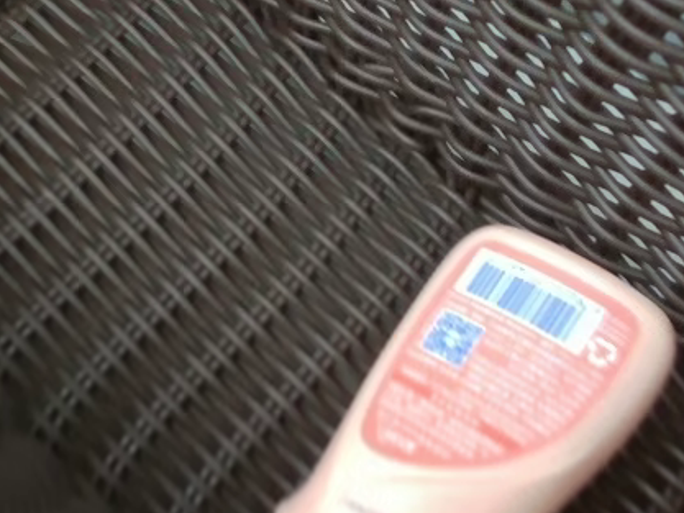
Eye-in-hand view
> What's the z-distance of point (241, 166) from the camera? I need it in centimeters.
Around 25.8 cm.
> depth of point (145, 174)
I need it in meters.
Around 0.255 m.
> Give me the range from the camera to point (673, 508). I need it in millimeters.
Around 239 mm.
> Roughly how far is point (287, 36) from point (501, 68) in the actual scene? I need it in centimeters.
Around 6.6 cm.
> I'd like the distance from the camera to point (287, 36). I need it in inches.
Around 10.6 in.
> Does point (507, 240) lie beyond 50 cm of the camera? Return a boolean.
False
